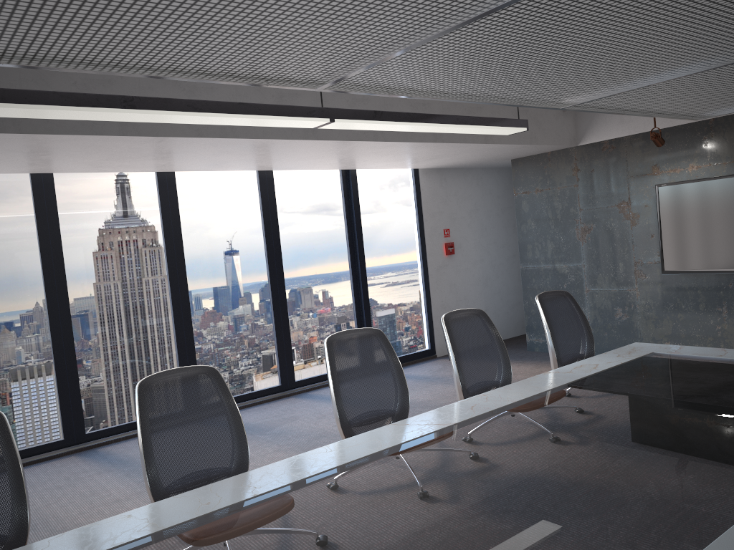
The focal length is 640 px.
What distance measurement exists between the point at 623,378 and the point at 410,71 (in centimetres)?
220

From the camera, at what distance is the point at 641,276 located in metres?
7.08

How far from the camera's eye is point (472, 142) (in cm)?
643

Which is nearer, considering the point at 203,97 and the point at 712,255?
the point at 203,97

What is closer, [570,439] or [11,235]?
[570,439]

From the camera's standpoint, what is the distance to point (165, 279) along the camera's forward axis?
6.46 meters

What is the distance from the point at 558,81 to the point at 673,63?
49 centimetres

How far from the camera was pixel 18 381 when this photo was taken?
5635 mm

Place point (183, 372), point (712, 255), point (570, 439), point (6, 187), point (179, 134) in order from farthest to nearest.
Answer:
point (712, 255) → point (6, 187) → point (179, 134) → point (183, 372) → point (570, 439)

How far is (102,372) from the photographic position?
239 inches

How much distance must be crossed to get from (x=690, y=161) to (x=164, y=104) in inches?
213

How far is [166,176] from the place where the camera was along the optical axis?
6.47 m

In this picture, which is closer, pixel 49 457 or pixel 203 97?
pixel 203 97

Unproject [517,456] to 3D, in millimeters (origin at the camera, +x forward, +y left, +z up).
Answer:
(2556, -607, -731)

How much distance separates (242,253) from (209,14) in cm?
539

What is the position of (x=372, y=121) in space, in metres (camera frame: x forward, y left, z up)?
(4.28, -0.04, 1.04)

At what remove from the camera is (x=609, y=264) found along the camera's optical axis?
24.2ft

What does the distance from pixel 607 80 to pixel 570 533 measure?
2.11 metres

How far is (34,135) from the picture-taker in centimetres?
403

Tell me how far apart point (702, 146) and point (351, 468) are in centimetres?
555

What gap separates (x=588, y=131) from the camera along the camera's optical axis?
24.3 ft

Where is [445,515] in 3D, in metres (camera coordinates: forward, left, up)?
(2.09, -0.26, -0.79)

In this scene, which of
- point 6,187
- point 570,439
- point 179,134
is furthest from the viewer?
point 6,187
